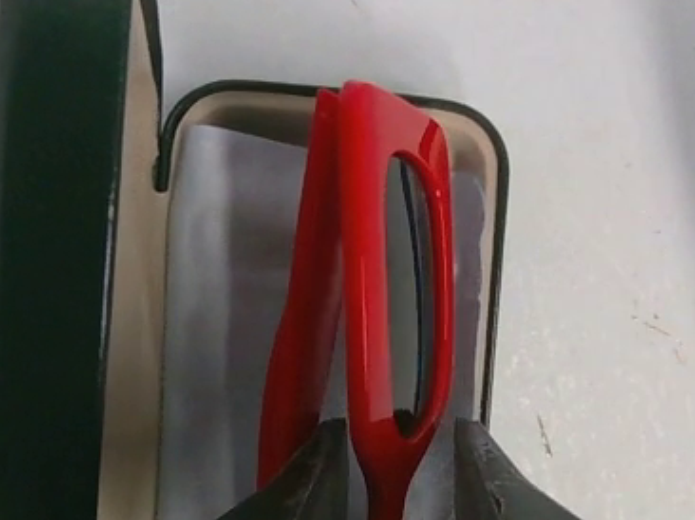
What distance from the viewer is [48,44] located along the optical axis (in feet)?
0.271

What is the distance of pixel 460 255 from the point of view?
15.7cm

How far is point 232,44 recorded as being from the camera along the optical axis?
0.537ft

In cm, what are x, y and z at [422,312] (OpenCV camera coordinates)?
(1.5, 1.1, 14.8)

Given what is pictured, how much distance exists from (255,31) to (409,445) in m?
0.093

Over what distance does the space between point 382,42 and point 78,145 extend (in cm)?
10.0

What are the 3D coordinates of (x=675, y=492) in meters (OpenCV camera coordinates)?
(0.080, 0.057, 0.171)

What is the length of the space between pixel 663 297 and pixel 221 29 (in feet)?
0.386

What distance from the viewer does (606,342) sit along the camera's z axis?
0.561 feet

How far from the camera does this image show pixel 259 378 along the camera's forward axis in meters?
0.159

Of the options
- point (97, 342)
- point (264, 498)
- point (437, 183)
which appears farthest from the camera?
point (437, 183)

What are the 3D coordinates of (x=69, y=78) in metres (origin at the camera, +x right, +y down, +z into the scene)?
(-0.029, -0.019, 0.082)

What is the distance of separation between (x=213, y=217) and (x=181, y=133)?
18 millimetres

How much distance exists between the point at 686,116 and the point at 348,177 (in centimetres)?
10.2

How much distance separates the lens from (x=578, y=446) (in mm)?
169

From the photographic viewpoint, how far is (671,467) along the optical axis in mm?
171

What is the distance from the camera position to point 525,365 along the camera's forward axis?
0.551ft

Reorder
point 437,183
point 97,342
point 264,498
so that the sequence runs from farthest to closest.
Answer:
point 437,183
point 264,498
point 97,342

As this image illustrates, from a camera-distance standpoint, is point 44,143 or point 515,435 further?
point 515,435

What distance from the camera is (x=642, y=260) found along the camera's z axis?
0.173 m

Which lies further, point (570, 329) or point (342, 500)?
point (570, 329)

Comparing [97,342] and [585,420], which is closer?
[97,342]
